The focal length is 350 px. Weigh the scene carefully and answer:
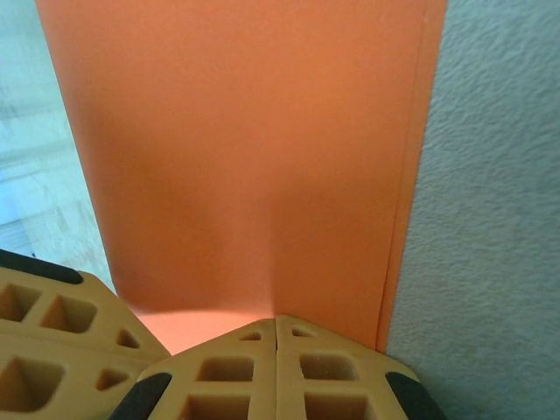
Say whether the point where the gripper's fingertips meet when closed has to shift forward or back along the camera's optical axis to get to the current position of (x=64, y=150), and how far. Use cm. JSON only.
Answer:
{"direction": "forward", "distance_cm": 10.3}

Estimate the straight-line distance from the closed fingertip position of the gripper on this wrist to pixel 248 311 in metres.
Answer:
0.011

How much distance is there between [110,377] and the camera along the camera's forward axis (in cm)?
7.2

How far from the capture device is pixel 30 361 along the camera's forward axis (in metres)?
0.067

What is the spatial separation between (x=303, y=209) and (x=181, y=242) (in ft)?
0.149

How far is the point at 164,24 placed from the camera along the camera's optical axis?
3.02 inches

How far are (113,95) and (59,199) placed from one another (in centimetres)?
20.7

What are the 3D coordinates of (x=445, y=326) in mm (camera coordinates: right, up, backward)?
(28, -20, -56)

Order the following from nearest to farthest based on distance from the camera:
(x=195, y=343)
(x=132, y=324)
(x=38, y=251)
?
(x=132, y=324), (x=195, y=343), (x=38, y=251)

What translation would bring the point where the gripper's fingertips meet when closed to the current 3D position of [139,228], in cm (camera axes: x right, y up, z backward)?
(-4.4, 2.7, -1.3)

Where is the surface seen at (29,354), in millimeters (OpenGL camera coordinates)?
(-50, -29, -68)

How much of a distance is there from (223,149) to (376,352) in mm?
55

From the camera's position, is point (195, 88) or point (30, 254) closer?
point (195, 88)

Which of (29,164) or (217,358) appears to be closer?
(217,358)

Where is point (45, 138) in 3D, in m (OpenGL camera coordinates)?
(-0.150, 0.045, -0.221)

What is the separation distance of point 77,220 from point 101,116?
0.543ft

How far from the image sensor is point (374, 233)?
2.42 inches

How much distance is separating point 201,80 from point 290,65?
2.4 cm

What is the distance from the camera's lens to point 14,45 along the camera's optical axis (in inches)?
7.73

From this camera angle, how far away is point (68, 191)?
0.730 feet

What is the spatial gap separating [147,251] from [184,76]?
57mm

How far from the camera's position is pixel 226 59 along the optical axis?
0.071 meters

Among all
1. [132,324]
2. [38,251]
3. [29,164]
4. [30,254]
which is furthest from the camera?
[30,254]

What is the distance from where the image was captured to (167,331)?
121 mm

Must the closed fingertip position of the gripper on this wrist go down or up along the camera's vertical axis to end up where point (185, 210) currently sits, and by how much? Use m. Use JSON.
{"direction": "up", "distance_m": 0.033}

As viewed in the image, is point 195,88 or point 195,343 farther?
point 195,343

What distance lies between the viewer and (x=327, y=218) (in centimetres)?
6.9
